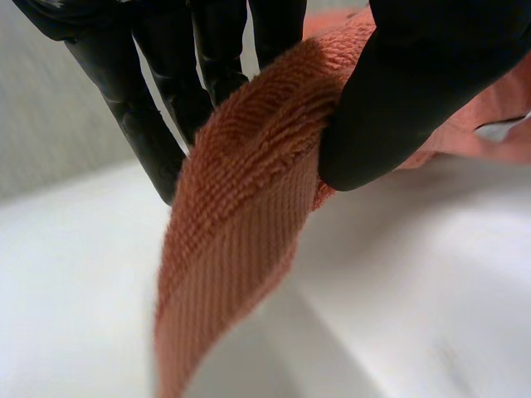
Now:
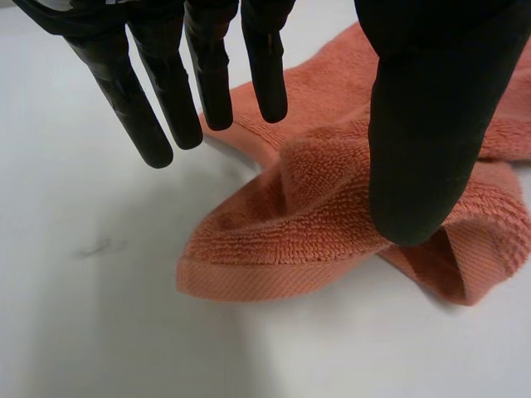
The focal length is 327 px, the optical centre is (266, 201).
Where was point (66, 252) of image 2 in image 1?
out of view
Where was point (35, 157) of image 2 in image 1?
out of view
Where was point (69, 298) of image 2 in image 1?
out of view
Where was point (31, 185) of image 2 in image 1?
out of view
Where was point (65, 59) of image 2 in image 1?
[5, 250]
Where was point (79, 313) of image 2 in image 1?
out of view
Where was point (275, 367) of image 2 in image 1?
out of view
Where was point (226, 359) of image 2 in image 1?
out of view
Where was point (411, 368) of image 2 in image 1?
out of view
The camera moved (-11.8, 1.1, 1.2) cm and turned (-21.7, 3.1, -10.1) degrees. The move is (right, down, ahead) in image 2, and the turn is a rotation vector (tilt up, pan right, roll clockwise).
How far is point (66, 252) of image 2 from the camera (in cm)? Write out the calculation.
Match in image 1: out of view, so can't triangulate
Estimated depth ≈ 17.7 cm
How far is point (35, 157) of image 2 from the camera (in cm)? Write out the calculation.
Match in image 1: out of view, so can't triangulate
Estimated depth ≈ 24.0 cm
